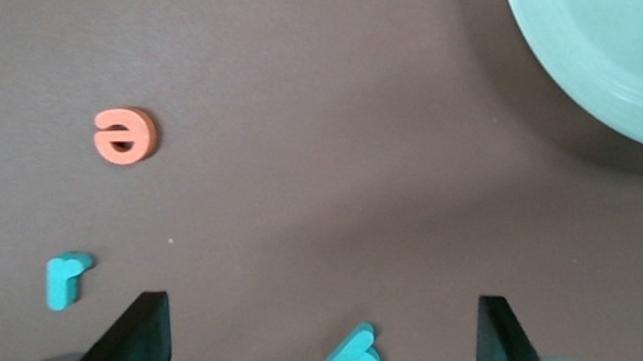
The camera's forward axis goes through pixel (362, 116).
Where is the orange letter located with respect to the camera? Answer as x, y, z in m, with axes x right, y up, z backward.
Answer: (-0.106, -0.011, -0.234)
